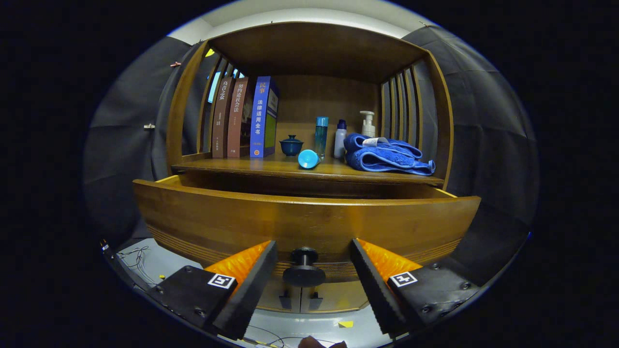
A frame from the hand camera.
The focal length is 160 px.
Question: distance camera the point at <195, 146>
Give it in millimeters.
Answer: 812

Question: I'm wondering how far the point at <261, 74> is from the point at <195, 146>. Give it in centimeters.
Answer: 70.7

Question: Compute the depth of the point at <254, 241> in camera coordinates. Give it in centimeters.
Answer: 13.8

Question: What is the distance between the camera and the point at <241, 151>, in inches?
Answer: 15.7

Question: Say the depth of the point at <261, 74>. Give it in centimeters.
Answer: 46.6

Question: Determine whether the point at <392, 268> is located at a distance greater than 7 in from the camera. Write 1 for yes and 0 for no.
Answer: 0

